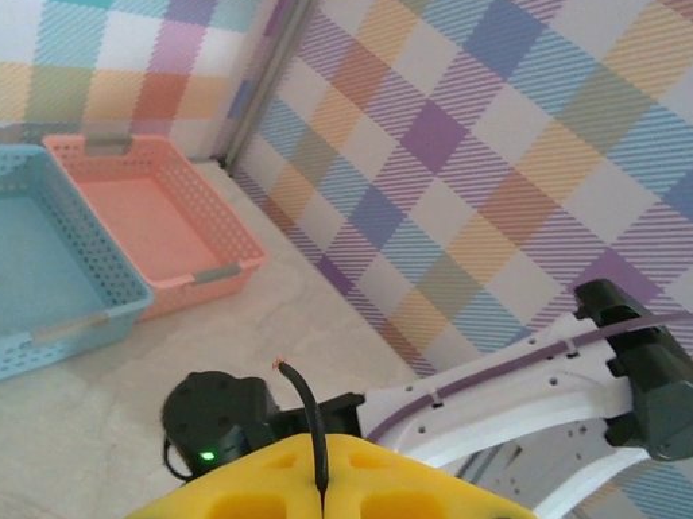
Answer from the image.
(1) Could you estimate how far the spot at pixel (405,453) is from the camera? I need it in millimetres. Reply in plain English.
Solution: Around 360 millimeters.
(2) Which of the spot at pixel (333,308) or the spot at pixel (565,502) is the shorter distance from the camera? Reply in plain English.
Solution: The spot at pixel (565,502) is closer to the camera.
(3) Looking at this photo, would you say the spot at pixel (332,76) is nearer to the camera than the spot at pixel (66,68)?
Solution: nope
